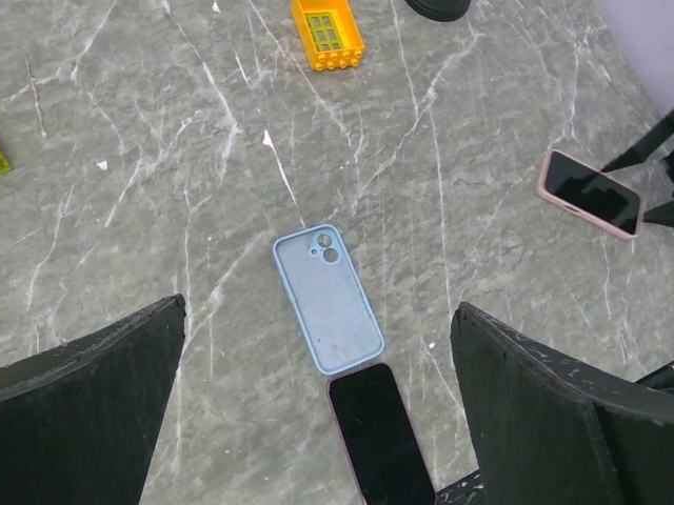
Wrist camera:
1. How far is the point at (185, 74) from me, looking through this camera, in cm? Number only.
52.7
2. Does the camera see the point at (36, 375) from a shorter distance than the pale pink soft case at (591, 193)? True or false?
true
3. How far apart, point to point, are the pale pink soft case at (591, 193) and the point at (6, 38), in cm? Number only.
72.5
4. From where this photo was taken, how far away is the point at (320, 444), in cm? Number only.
43.7
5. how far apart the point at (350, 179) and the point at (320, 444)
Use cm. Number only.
29.0
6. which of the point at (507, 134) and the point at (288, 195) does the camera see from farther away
point at (507, 134)
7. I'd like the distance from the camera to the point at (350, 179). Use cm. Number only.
53.4
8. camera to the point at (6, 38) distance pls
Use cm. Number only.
49.1
